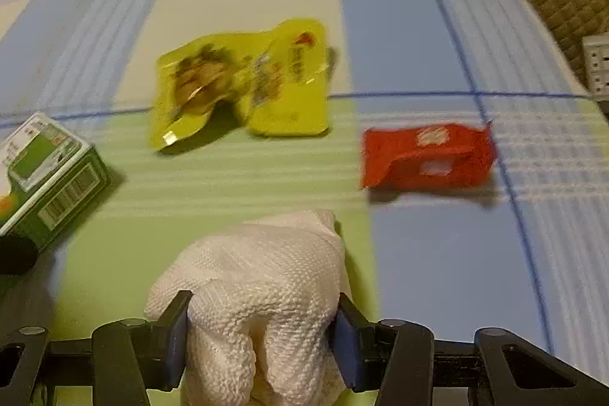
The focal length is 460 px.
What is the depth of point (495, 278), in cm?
18.5
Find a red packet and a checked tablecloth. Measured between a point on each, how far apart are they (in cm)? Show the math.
Red packet: at (426, 159), depth ≈ 19.7 cm
Checked tablecloth: at (435, 14), depth ≈ 29.7 cm
Gap across the image ≈ 12.4 cm
Depth gap = 29.7 - 19.7 = 10.0 cm
Distance = √(gap across the image² + depth gap²) = √(12.4² + 10.0²) = 15.9 cm
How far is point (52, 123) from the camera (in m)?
0.228
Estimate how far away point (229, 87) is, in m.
0.248
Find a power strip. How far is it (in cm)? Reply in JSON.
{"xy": [605, 66], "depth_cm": 56.4}
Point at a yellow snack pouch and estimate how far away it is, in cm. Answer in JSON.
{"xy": [243, 88], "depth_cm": 24.9}
